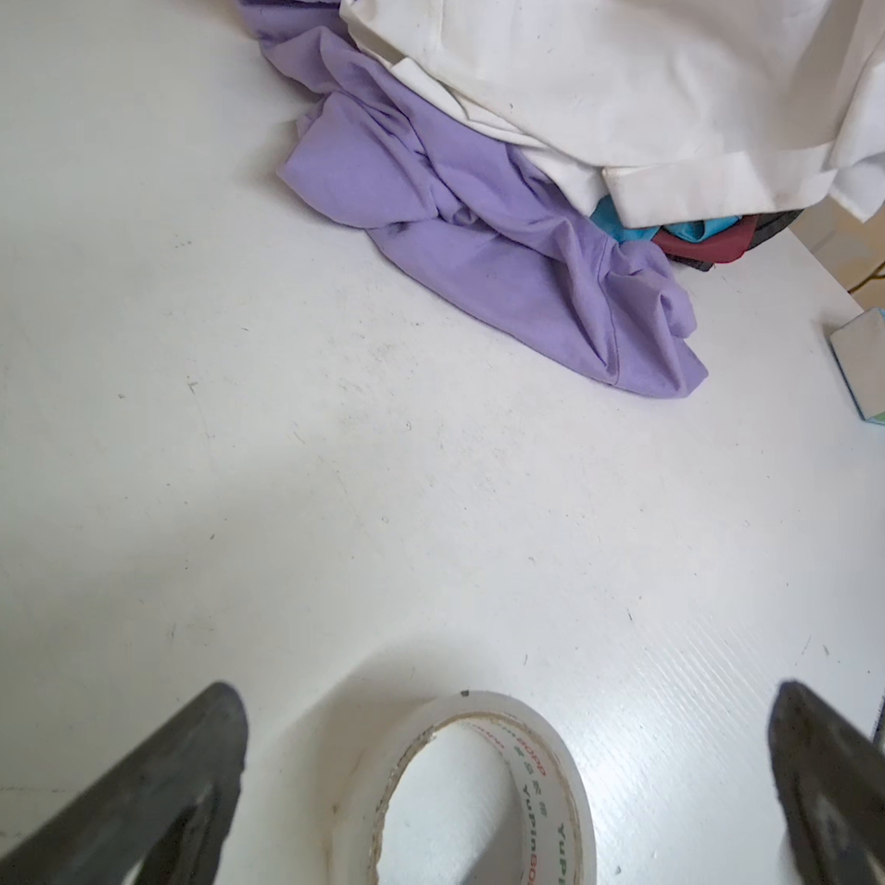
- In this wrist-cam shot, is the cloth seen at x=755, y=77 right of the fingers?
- yes
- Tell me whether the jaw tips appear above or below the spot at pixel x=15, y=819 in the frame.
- above
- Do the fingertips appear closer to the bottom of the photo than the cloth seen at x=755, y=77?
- yes
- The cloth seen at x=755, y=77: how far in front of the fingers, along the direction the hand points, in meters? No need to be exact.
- 0.33 meters
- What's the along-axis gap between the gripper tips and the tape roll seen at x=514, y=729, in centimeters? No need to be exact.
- 7 centimeters
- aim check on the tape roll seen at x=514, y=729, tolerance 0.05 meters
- no
